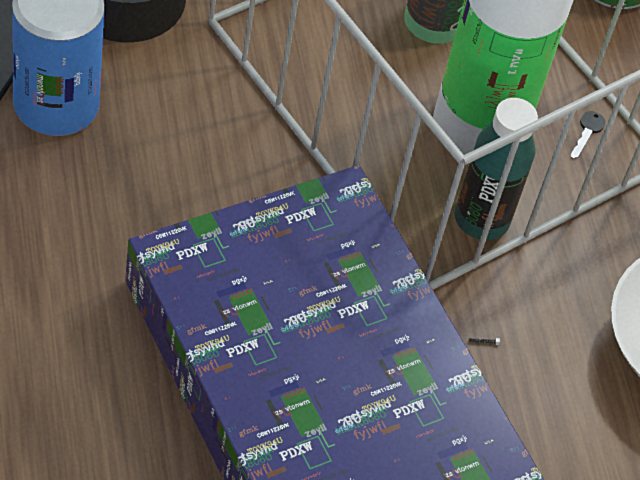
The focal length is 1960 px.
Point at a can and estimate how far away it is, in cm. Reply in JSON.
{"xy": [57, 63], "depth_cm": 142.5}
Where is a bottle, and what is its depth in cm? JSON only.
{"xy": [492, 171], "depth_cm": 142.8}
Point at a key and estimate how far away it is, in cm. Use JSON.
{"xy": [589, 128], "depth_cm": 156.7}
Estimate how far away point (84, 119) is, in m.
1.494
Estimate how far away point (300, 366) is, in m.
1.346
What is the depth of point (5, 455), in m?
1.344
